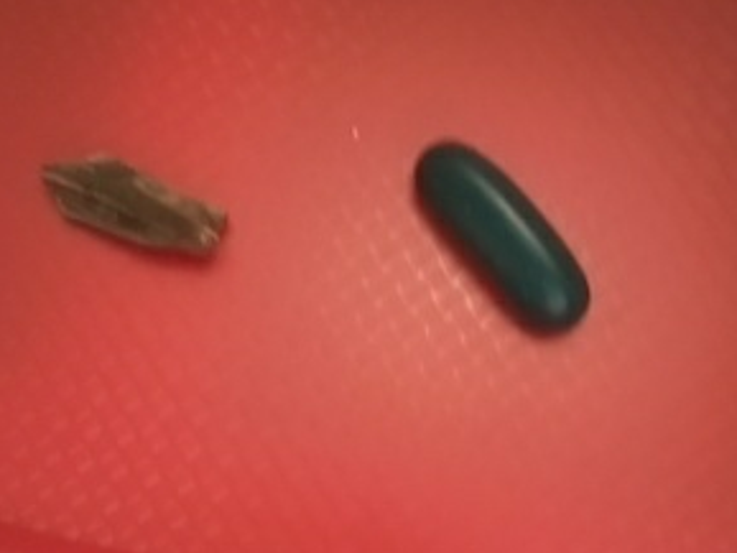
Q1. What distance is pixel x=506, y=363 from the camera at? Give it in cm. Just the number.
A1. 27.6

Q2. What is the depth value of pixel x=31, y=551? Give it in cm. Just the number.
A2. 25.8

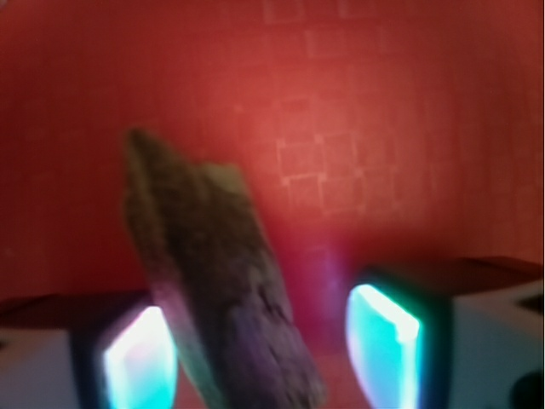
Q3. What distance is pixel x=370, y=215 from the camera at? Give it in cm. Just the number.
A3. 6.6

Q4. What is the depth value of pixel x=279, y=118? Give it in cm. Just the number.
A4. 6.3

